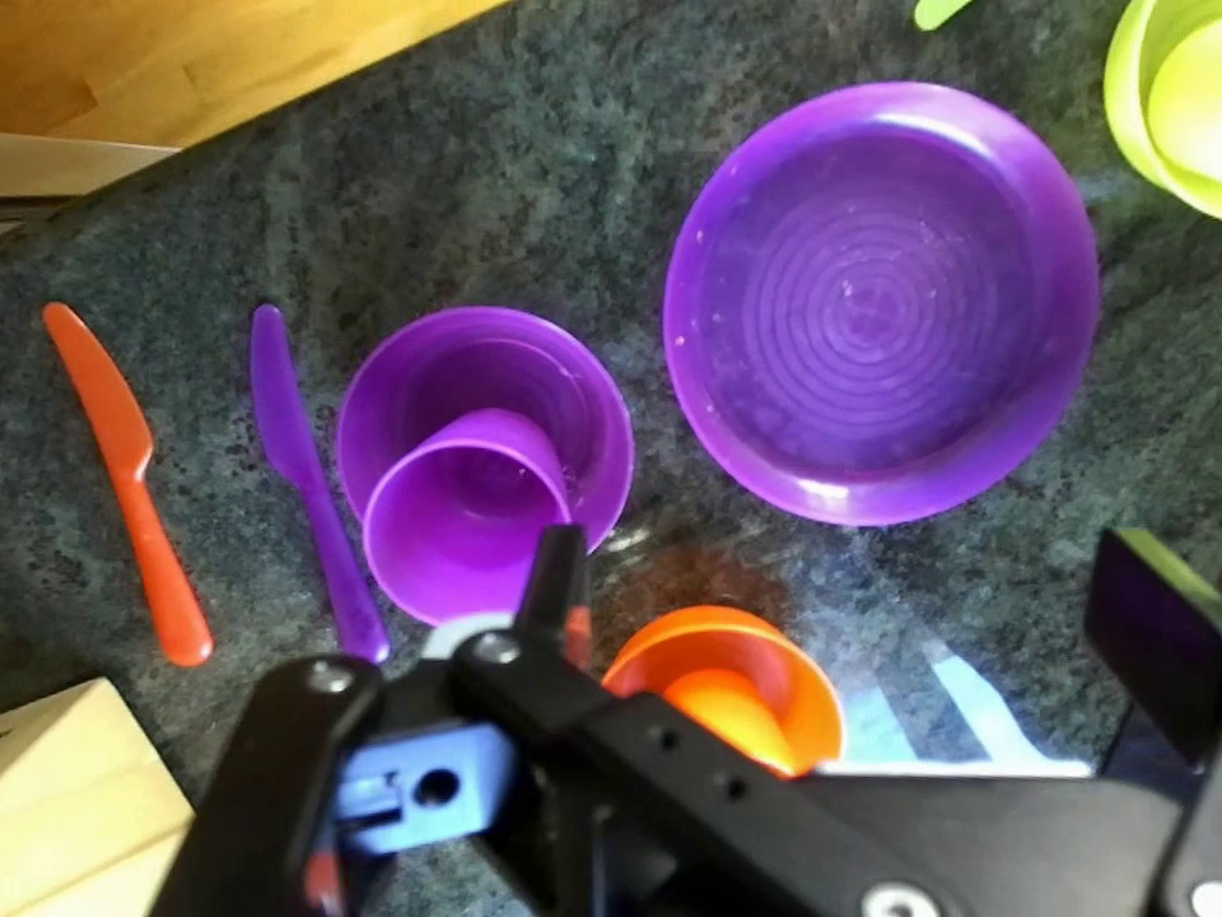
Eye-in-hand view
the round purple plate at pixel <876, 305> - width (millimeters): 186
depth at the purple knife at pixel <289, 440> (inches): 16.4
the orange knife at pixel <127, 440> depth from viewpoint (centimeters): 41.5
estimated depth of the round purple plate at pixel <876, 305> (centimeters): 41.2
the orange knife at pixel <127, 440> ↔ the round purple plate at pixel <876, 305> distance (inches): 13.3
